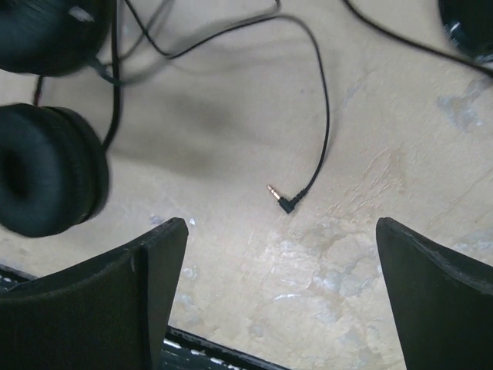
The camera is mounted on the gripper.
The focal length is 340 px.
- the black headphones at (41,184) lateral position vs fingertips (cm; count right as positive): -11.4
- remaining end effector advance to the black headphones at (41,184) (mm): 19
